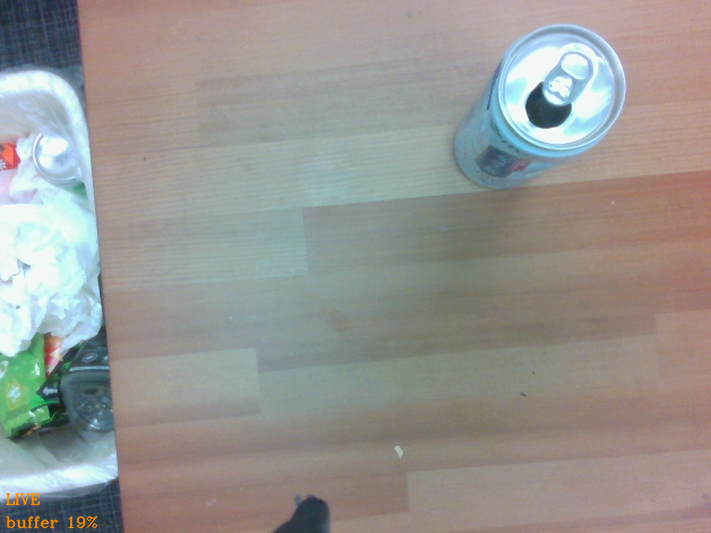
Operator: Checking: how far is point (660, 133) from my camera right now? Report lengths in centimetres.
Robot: about 41.8 centimeters
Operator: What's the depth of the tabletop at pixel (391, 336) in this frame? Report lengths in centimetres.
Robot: about 41.8 centimeters
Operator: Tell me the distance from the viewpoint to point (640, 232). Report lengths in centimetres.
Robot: about 41.7 centimeters
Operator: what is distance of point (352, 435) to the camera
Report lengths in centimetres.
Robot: about 41.7 centimeters
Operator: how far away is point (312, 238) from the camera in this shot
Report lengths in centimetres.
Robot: about 42.0 centimeters
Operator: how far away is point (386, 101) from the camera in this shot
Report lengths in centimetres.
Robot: about 42.2 centimeters
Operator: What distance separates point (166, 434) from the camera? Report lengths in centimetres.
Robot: about 41.9 centimeters
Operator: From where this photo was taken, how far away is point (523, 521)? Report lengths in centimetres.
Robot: about 41.4 centimeters
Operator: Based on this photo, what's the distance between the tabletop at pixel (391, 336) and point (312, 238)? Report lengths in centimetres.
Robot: about 7.7 centimeters
